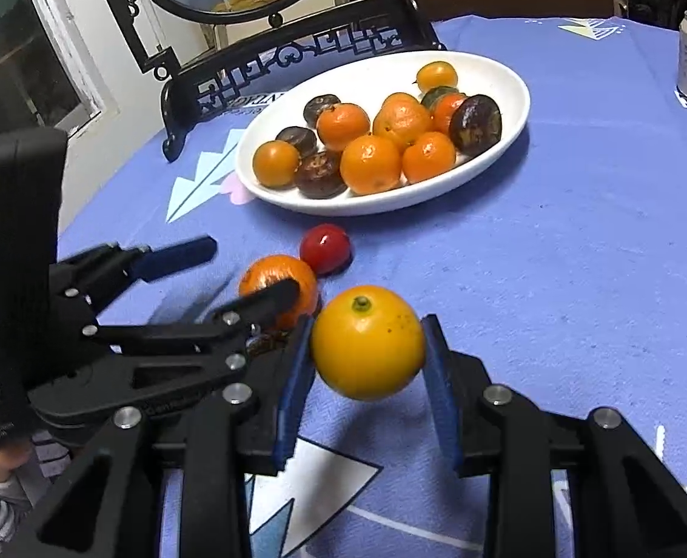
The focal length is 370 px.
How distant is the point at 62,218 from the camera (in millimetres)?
1043

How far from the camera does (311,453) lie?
16.5 centimetres

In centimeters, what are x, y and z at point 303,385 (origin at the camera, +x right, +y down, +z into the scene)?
(-1.1, 2.8, 9.6)

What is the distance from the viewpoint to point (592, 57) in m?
0.303

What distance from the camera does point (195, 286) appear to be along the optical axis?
0.871 feet

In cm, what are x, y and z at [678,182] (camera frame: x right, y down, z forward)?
(23.5, -5.8, 17.5)

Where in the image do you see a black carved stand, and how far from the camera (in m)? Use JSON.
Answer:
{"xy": [305, 50], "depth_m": 0.426}

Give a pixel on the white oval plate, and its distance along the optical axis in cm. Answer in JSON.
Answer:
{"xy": [512, 87], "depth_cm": 25.6}

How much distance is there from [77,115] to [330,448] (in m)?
1.492

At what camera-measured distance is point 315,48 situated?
0.424 m

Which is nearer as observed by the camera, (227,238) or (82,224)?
(227,238)

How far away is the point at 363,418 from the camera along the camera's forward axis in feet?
0.554

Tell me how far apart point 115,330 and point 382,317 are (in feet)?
0.347

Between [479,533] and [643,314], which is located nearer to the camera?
[479,533]

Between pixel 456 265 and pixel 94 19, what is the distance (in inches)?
57.35

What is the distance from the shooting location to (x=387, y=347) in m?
0.100

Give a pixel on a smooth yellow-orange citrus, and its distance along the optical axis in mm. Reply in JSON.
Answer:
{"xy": [367, 341], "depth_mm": 100}

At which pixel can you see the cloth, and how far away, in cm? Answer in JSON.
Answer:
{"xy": [609, 268], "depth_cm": 16.7}

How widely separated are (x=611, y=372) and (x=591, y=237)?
0.282 ft

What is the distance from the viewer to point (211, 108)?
47.4cm

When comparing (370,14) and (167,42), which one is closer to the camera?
(370,14)
